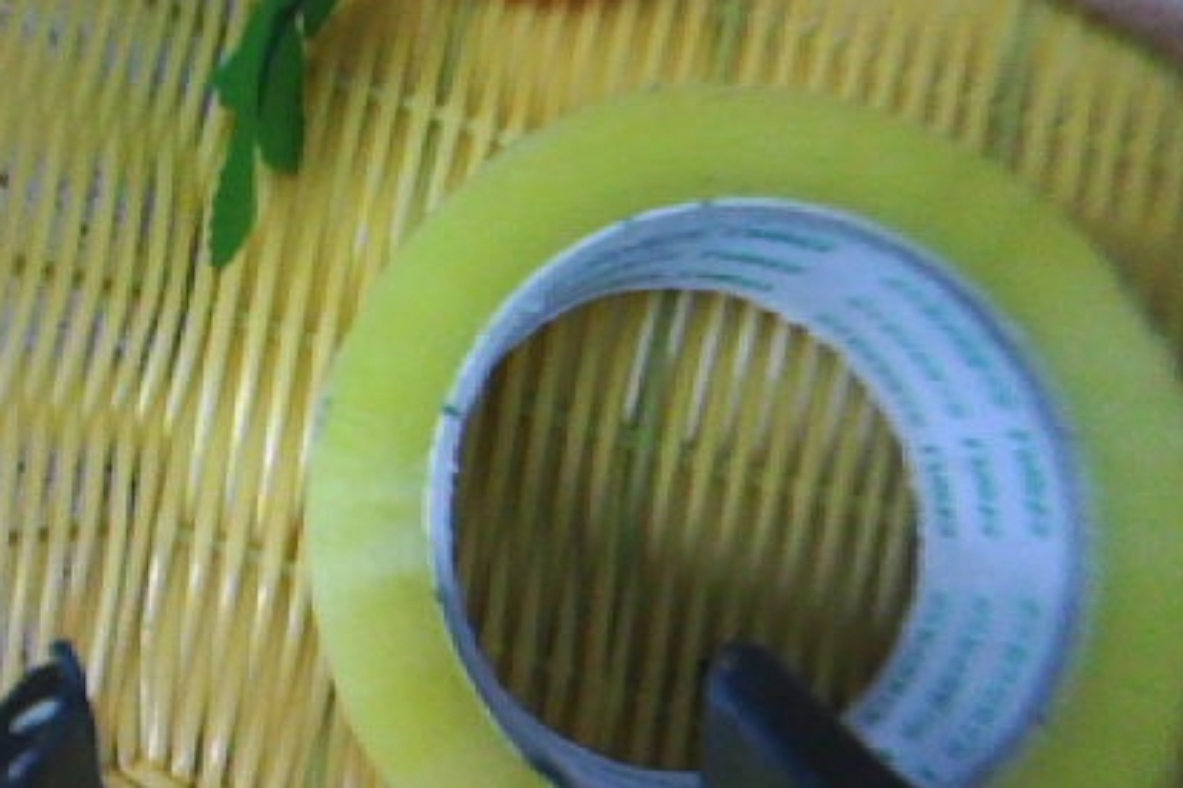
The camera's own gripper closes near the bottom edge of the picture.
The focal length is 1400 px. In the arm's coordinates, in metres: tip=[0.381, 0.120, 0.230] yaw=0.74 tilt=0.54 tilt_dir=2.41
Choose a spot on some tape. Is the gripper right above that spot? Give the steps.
Tape: pixel (1035, 692)
Where the gripper would land: (419, 717)
Offset right in the picture ≈ 0.075 m
Offset up in the picture ≈ 0.001 m
Picture right, in the arm's axes = (cos(yaw), sin(yaw)) = (cos(0.74), sin(0.74)) = (0.738, 0.674)
Picture up, in the arm's axes = (-sin(yaw), cos(yaw)) = (-0.674, 0.738)
Move = offset right × picture right + offset up × picture up = 0.075 × (0.738, 0.674) + 0.001 × (-0.674, 0.738) = (0.055, 0.051) m
New position = tip + move = (0.381, 0.120) + (0.055, 0.051) = (0.436, 0.171) m
Distance to move = √(0.055² + 0.051²) = 0.075 m
Lined up (within 0.02 m)? 0.075 ≥ 0.02, so no
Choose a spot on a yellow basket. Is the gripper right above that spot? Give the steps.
Yellow basket: pixel (15, 431)
Where the gripper would land: (419, 717)
Offset right in the picture ≈ -0.058 m
Offset up in the picture ≈ 0.041 m
Picture right, in the arm's axes = (cos(yaw), sin(yaw)) = (cos(0.74), sin(0.74)) = (0.738, 0.674)
Picture up, in the arm's axes = (-sin(yaw), cos(yaw)) = (-0.674, 0.738)
Move = offset right × picture right + offset up × picture up = -0.058 × (0.738, 0.674) + 0.041 × (-0.674, 0.738) = (-0.070, -0.009) m
New position = tip + move = (0.381, 0.120) + (-0.070, -0.009) = (0.311, 0.111) m
Distance to move = √((-0.070)² + (-0.009)²) = 0.071 m
Lined up (within 0.02 m)? 0.071 ≥ 0.02, so no
